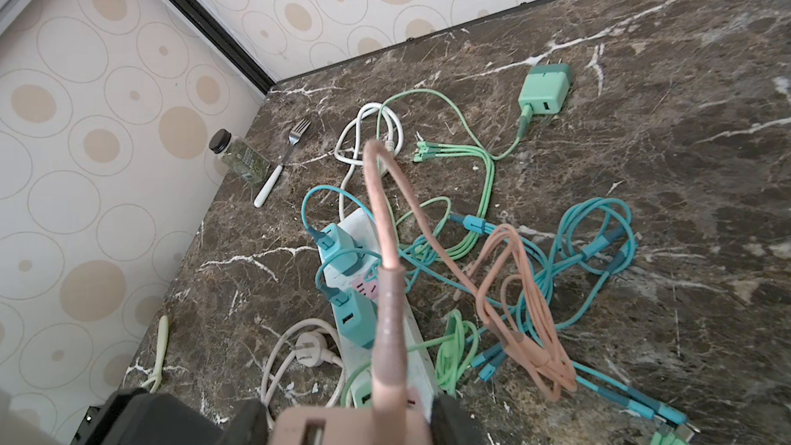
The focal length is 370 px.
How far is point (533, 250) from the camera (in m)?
0.347
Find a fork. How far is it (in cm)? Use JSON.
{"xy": [301, 127], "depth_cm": 69.3}
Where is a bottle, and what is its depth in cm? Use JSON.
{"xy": [242, 159], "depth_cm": 66.5}
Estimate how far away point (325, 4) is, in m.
0.682
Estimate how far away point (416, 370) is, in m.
0.330
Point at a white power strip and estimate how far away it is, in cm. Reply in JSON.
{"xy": [423, 390], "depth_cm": 31.8}
